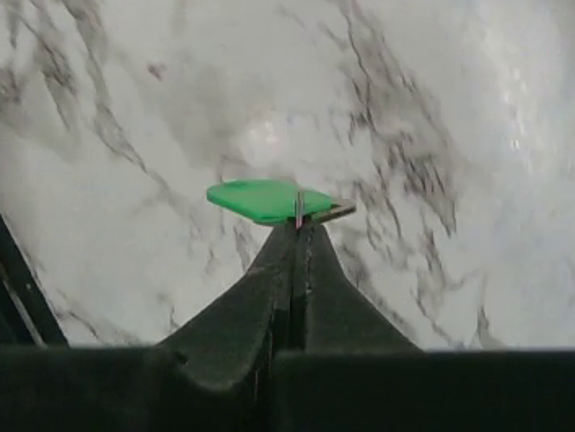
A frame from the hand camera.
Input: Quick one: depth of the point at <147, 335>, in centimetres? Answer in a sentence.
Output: From the lens, the point at <147, 335> is about 34.0cm away.
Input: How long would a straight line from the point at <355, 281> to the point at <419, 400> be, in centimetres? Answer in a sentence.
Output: The distance separating the point at <355, 281> and the point at <419, 400> is roughly 27.9cm.
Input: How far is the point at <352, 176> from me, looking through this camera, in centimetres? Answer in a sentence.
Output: From the lens, the point at <352, 176> is about 29.2cm away.
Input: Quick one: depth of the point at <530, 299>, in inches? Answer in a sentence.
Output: Relative to the camera, the point at <530, 299> sits at a depth of 11.7in.
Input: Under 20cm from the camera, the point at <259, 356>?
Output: Yes.
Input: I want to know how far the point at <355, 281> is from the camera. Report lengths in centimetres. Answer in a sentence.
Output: The z-distance from the camera to the point at <355, 281> is 31.0cm.
